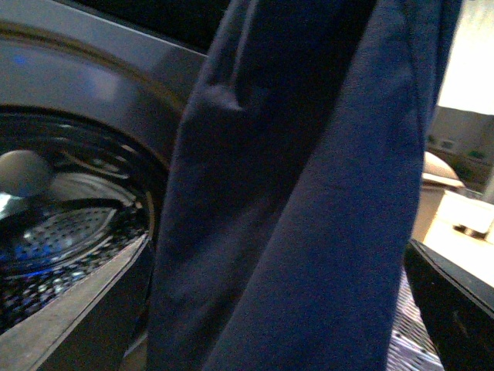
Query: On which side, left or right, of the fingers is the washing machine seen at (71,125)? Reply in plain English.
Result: Left, that's it.
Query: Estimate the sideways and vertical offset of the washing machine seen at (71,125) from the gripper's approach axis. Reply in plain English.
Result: Shift 192 mm left and 34 mm down.
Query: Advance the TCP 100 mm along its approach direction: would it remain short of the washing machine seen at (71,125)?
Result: Yes
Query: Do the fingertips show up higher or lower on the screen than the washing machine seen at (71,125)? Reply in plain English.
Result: In the picture, the fingertips appear lower than the washing machine seen at (71,125).
